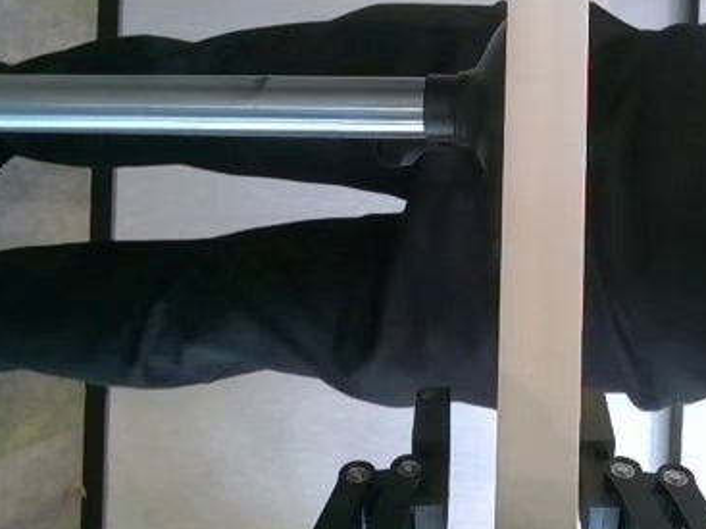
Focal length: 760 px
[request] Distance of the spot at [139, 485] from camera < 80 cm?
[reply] Nope.
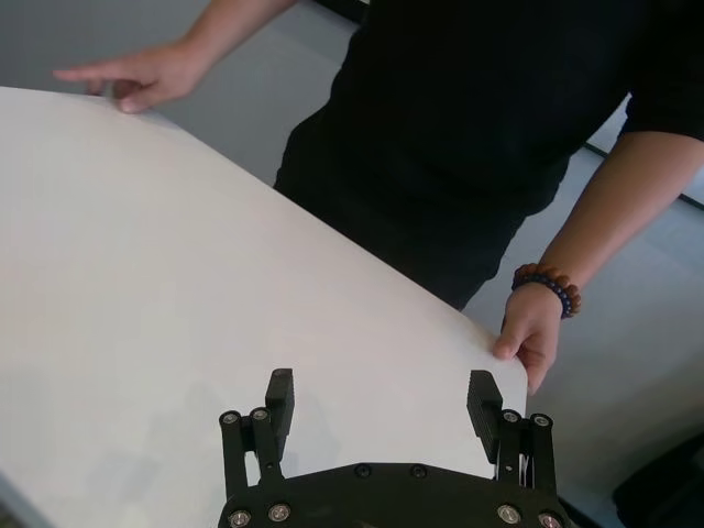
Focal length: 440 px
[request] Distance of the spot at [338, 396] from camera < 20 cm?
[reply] Nope.
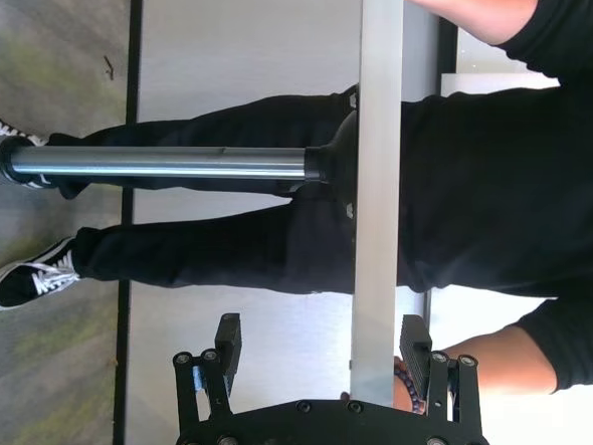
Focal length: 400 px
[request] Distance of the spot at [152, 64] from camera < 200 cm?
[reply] Yep.
